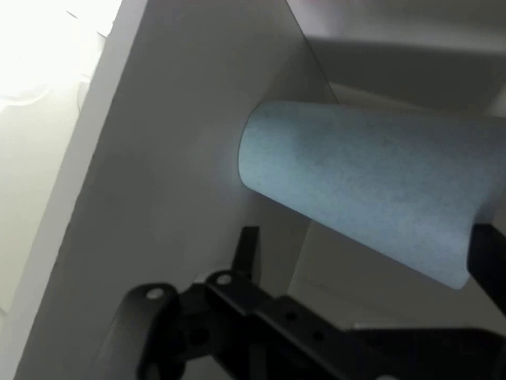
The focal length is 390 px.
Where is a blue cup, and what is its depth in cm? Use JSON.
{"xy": [375, 185], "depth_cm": 18.0}
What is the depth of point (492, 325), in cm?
34.1
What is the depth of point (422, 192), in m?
0.17
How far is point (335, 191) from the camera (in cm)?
19.2
